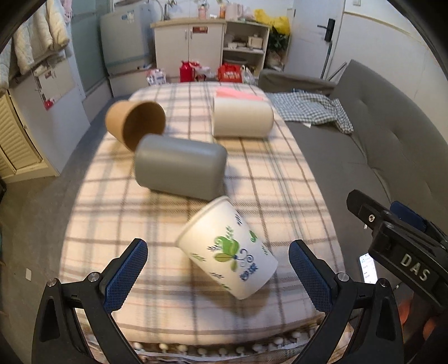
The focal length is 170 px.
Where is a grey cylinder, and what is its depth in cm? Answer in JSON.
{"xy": [184, 167], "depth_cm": 17.8}
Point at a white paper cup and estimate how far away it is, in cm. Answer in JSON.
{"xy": [217, 239], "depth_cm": 13.2}
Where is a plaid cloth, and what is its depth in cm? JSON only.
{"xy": [315, 109], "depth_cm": 74.2}
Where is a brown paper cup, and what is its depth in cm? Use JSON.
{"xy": [129, 120], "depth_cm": 28.1}
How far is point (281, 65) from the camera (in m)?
1.64
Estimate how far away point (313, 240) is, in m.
0.20
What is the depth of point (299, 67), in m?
1.31
